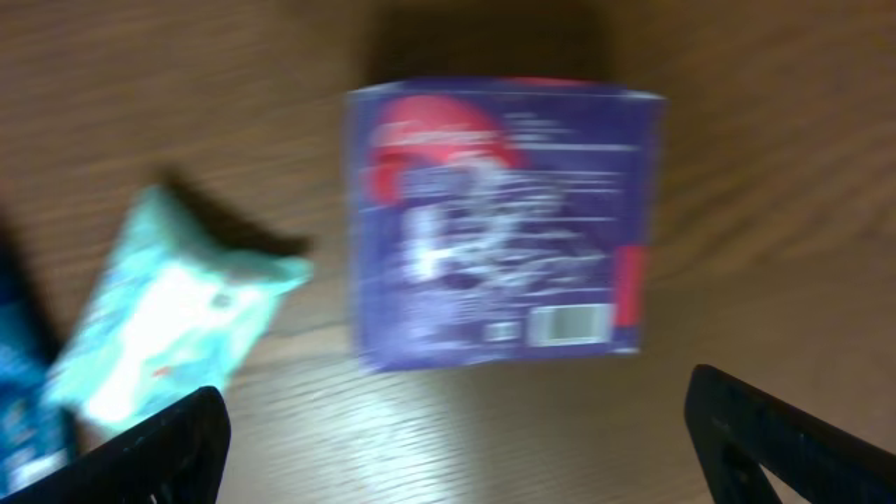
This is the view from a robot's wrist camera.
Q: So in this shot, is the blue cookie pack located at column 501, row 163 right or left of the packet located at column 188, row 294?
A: right
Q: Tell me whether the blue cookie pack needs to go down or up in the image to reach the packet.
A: down
